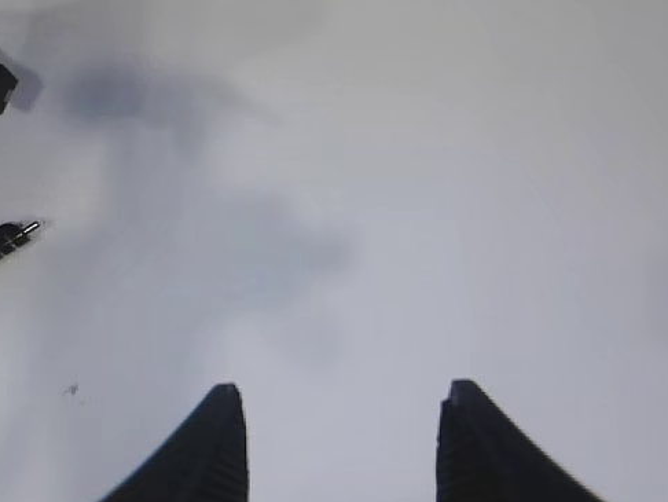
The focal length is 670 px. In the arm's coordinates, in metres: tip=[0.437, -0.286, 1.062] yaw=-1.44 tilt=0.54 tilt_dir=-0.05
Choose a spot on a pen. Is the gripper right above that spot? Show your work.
Pen: pixel (11, 234)
Where the gripper would land: (281, 354)
Gap right in the image ~ -0.151 m
Gap up in the image ~ 0.070 m
Image right, in the arm's axes = (cos(yaw), sin(yaw)) = (cos(-1.44), sin(-1.44)) = (0.130, -0.991)
Image up, in the arm's axes = (-sin(yaw), cos(yaw)) = (0.991, 0.130)
Move = gap right * image right + gap up * image up = -0.151 * (0.130, -0.991) + 0.070 * (0.991, 0.130) = (0.050, 0.159) m
Target = tip + move = (0.437, -0.286) + (0.050, 0.159) = (0.487, -0.127) m
Length of the move = sqrt(0.050**2 + 0.159**2) = 0.167 m
Lined up (within 0.02 m)? 0.167 >= 0.02, so no
